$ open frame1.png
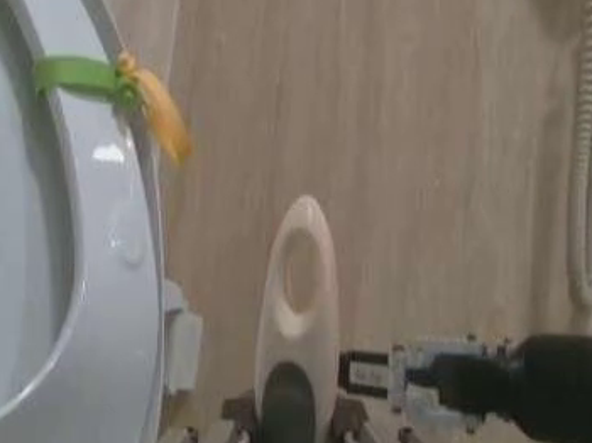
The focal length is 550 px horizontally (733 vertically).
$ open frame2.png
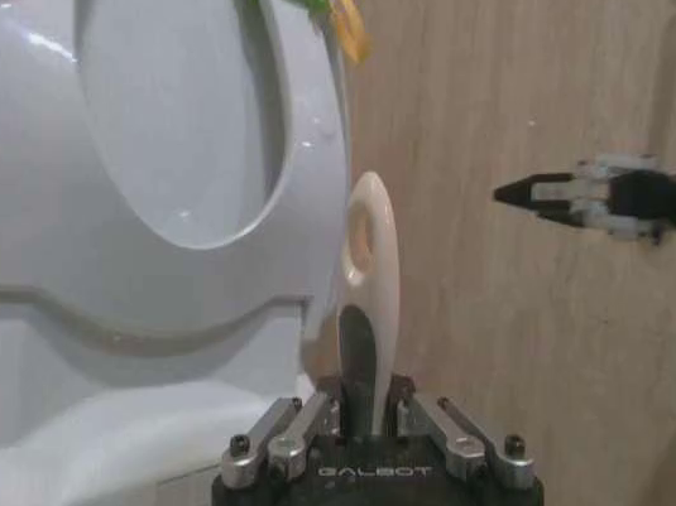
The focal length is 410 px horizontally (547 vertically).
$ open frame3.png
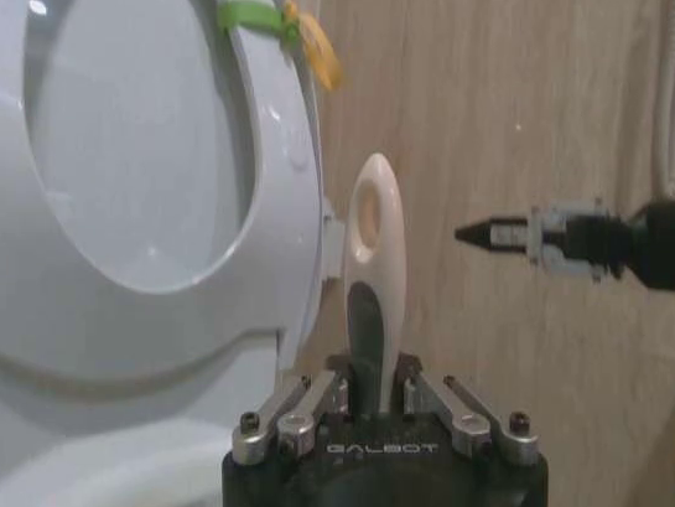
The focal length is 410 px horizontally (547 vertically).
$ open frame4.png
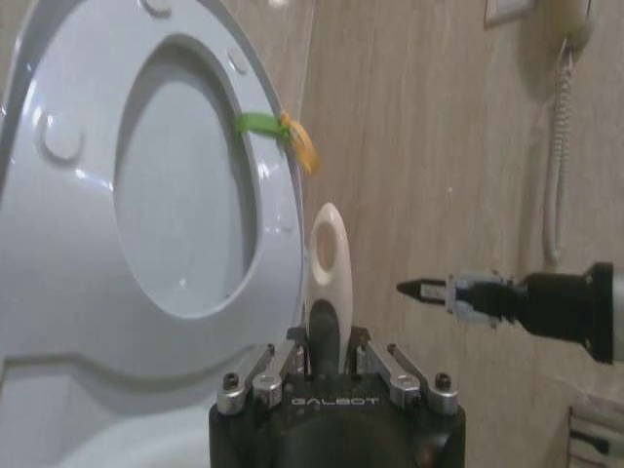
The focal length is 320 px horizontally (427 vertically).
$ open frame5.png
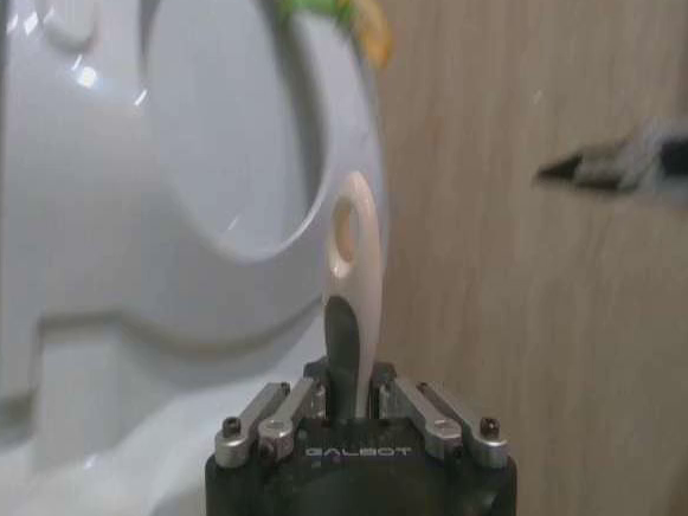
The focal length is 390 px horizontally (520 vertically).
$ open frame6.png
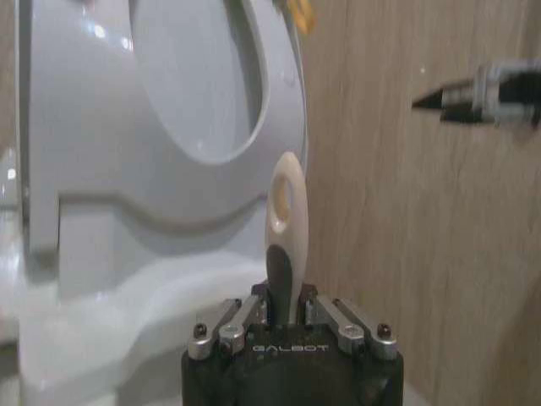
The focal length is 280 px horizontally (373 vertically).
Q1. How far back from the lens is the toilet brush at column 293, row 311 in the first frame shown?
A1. Approx. 17.4 centimetres.

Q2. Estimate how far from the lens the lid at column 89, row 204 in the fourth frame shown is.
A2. Approx. 31.5 centimetres.

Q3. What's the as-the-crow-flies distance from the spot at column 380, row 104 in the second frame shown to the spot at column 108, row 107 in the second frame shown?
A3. Approx. 58.0 centimetres.

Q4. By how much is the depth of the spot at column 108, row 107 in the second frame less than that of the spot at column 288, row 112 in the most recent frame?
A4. 7.9 centimetres.

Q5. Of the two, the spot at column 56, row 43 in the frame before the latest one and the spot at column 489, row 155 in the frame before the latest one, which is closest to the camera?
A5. The spot at column 56, row 43 in the frame before the latest one.

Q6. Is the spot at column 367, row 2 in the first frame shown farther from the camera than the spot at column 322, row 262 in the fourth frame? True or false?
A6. True.

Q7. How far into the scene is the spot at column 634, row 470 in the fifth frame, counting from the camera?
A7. Approx. 56.5 centimetres.

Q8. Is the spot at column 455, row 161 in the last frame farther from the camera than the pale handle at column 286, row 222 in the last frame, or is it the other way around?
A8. The spot at column 455, row 161 in the last frame.

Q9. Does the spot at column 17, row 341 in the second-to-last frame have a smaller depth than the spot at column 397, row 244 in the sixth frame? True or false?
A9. True.

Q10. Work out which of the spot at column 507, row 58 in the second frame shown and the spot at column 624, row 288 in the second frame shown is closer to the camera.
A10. The spot at column 624, row 288 in the second frame shown.

